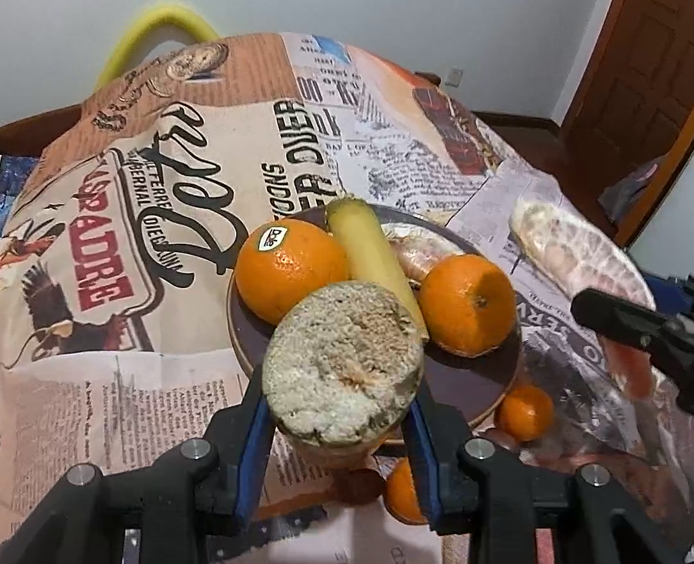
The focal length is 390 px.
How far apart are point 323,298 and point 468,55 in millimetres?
1878

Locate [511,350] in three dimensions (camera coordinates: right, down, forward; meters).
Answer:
(0.109, 0.046, 0.243)

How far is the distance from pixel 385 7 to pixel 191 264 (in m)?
1.471

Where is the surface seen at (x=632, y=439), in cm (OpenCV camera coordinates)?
(20.7, 11.5, 21.3)

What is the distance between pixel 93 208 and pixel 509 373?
0.329m

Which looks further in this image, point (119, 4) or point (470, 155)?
point (119, 4)

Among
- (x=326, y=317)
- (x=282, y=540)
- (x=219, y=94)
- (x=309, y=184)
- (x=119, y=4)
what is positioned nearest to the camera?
(x=326, y=317)

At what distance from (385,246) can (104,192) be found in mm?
235

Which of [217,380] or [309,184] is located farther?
[309,184]

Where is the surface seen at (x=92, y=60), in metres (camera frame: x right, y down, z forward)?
(-0.872, -0.757, 0.983)

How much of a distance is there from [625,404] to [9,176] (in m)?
1.001

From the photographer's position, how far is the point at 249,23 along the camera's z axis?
3.736ft

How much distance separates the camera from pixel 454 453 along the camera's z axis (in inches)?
3.09

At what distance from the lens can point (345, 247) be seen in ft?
0.825

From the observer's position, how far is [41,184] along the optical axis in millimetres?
377

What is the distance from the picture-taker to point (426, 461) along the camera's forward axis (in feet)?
0.256

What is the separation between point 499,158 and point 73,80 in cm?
137.8

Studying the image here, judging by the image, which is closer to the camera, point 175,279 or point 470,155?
point 175,279

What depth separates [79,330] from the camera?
0.199 meters

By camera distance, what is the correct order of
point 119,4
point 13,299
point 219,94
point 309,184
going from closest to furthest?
point 13,299 → point 309,184 → point 219,94 → point 119,4

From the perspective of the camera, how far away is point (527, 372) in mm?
245

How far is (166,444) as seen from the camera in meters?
0.176

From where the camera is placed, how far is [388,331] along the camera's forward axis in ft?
0.355
